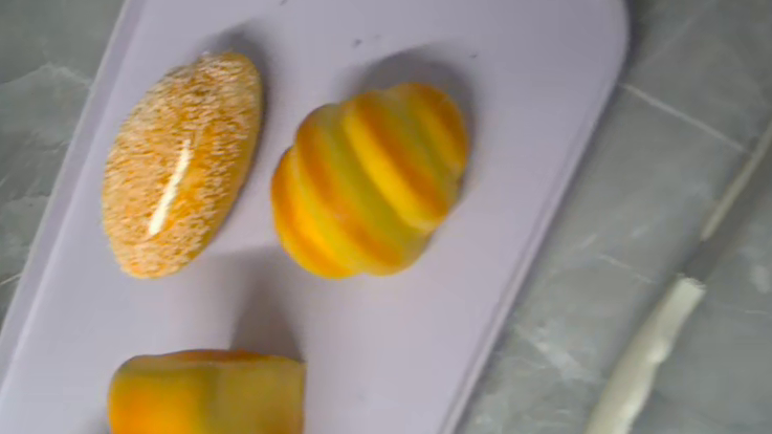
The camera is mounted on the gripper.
If the robot turns its camera a little to the right, does the bun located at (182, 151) move toward the middle of the view?
[A] no
[B] yes
[A]
Between the bun and the image centre, which has the smaller pixel x-coordinate, the centre or the object?
[A] the object
[B] the centre
[A]
